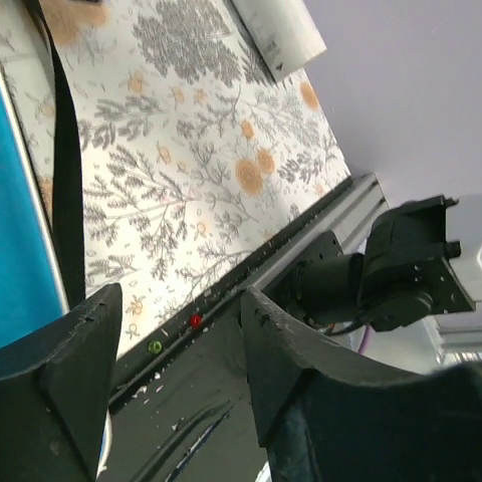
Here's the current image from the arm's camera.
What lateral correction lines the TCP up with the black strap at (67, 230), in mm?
Left by 73 millimeters.
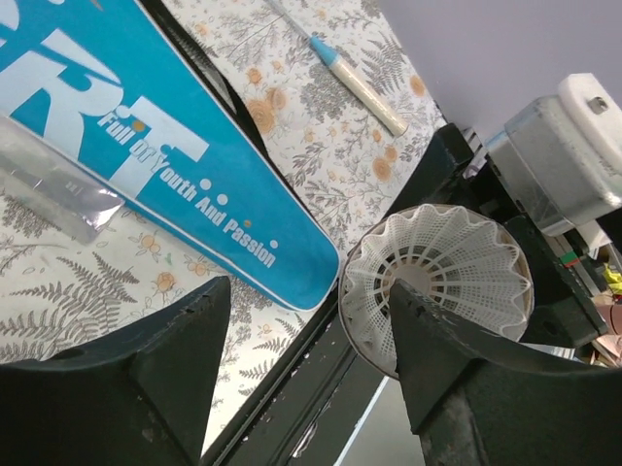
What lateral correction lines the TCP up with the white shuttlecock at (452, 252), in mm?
Right by 55 millimeters.
